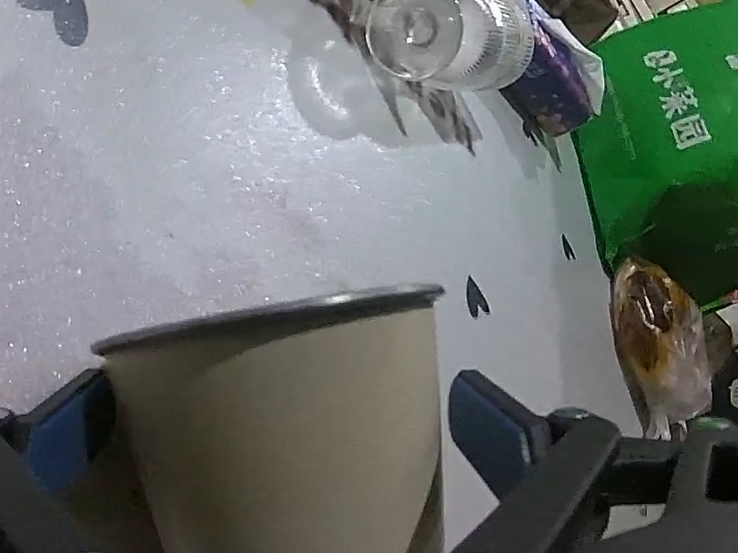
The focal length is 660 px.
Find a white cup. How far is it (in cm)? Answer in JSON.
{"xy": [282, 430], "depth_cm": 11.0}
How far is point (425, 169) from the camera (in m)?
0.347
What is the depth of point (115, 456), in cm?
15.0
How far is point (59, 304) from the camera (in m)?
0.157
